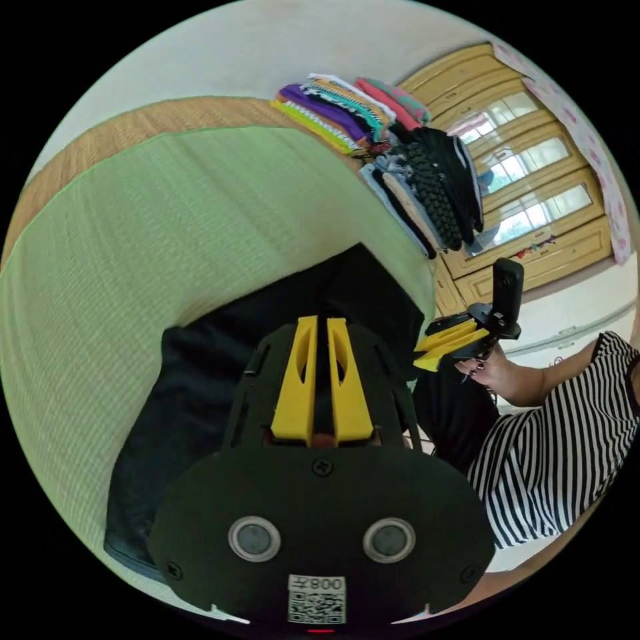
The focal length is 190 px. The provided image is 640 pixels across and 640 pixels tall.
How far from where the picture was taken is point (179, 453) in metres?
0.13

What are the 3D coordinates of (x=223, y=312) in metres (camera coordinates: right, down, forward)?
(-0.121, -0.017, 0.209)

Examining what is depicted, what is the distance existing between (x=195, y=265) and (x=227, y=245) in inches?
2.21

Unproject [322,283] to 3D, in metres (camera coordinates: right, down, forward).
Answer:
(-0.003, -0.074, 0.315)

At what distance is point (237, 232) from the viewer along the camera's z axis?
0.820 feet

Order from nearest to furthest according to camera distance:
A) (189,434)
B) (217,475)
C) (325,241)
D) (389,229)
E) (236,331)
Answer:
(217,475) → (189,434) → (236,331) → (325,241) → (389,229)

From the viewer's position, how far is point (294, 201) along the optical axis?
332 mm

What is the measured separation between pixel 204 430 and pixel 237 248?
0.24m

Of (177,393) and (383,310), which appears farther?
(383,310)

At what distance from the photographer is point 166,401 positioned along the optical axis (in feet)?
0.48

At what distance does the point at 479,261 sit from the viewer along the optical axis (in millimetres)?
1212

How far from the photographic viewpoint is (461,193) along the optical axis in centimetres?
41.9

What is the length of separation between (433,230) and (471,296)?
1.40m

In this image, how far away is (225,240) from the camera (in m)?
0.24

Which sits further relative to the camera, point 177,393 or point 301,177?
point 301,177

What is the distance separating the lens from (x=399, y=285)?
432 millimetres

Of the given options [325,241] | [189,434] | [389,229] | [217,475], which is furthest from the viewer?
[389,229]

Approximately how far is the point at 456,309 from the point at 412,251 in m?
1.52

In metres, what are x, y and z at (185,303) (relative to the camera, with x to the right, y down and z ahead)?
(-0.167, -0.028, 0.191)

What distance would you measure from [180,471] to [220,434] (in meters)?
0.07

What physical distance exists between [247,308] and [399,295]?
13.23 inches

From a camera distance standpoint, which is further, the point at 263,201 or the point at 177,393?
the point at 263,201

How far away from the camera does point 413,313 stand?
0.42m
